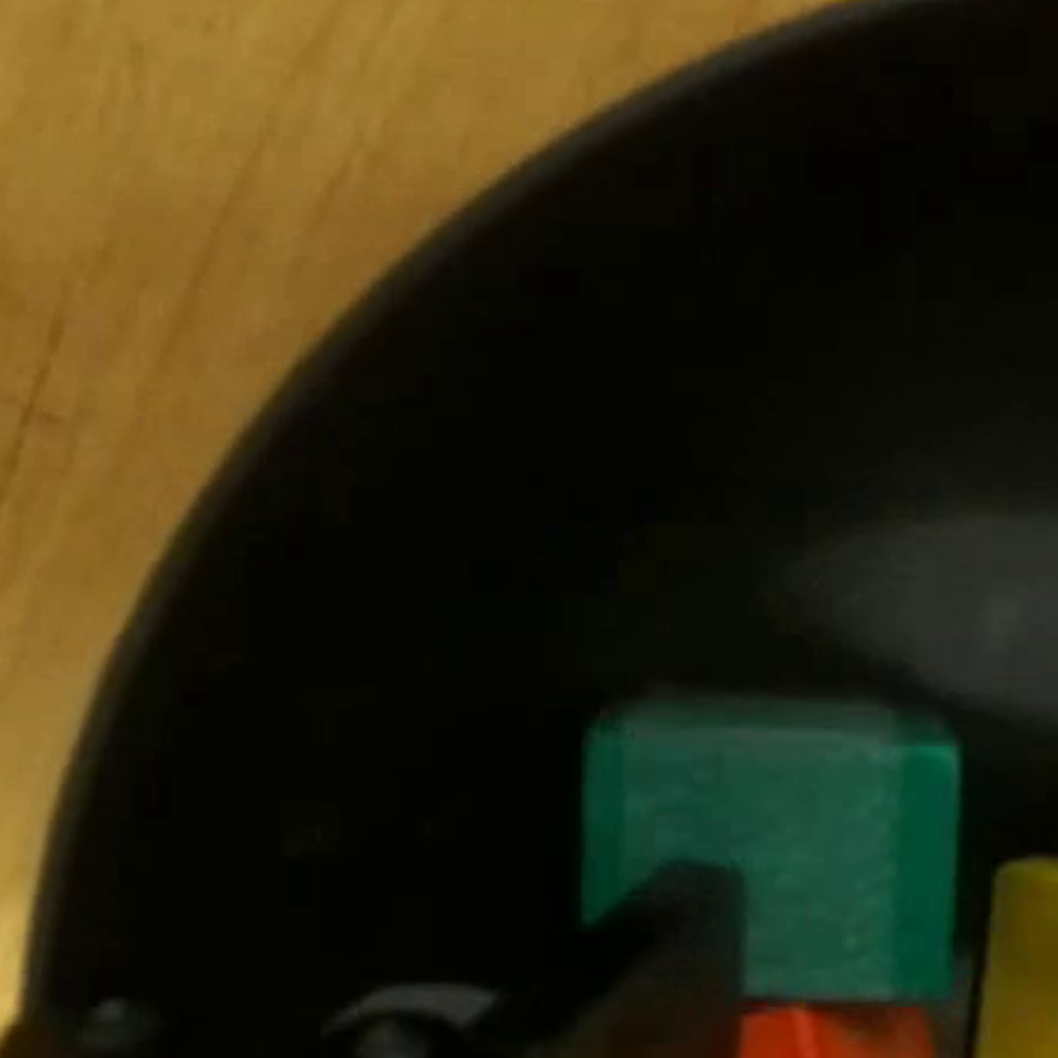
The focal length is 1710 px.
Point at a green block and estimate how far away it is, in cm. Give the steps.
Pixel: (798, 791)
Opposite edges: (582, 843), (954, 855)
Span in the image = √((954 - 582)² + (855 - 843)²) = 372 px
Physical span ≈ 3.6 cm
Distance from the camera = focal length × physical span / span in the image = 1710 × 3.6 / 372 = 16.5 cm
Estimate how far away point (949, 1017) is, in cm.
19.2
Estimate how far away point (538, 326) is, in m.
0.133
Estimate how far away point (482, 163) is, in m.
0.177
